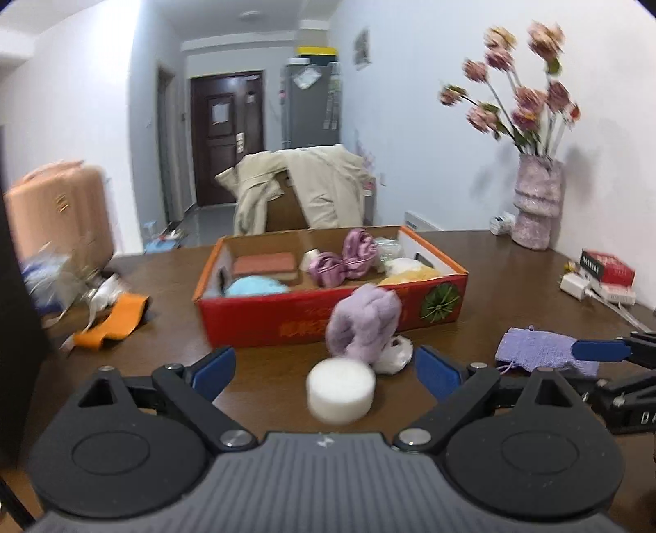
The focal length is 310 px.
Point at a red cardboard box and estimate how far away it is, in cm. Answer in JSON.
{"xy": [312, 316], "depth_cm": 34.3}
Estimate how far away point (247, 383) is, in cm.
29.8
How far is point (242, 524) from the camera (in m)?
0.04
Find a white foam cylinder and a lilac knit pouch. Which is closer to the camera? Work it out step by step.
White foam cylinder: at (340, 390), depth ≈ 25.3 cm
Lilac knit pouch: at (541, 349), depth ≈ 28.3 cm
Depths: 25.3 < 28.3
Answer: white foam cylinder
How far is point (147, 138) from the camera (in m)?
2.58
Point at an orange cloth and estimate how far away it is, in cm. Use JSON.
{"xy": [115, 320], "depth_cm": 37.4}
